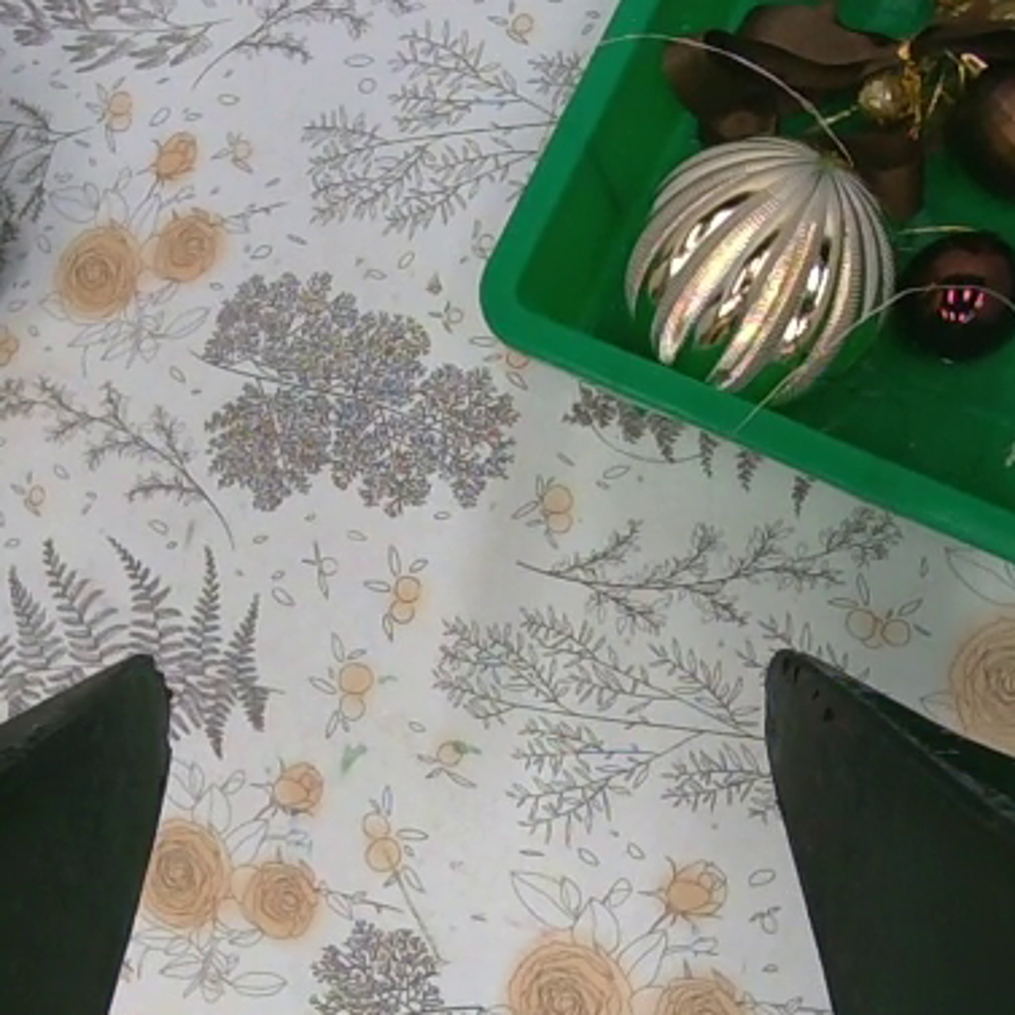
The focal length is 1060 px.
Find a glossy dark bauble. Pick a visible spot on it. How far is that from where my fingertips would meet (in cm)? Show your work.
Where the fingertips would meet: at (461, 687), depth: about 14.9 cm
Glossy dark bauble: at (962, 297), depth: about 29.9 cm
Ahead = object depth - fingertip depth = 29.9 - 14.9 = 15.0 cm
Right of the fingertips: about 14.1 cm
Down from the fingertips: about -9.1 cm
Straight-line distance = sqrt(ahead^2 + right^2 + down^2) = sqrt(15.0^2 + 14.1^2 + (-9.1)^2) = 22.5 cm
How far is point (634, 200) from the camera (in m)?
0.348
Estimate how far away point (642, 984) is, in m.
0.334
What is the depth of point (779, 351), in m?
0.284
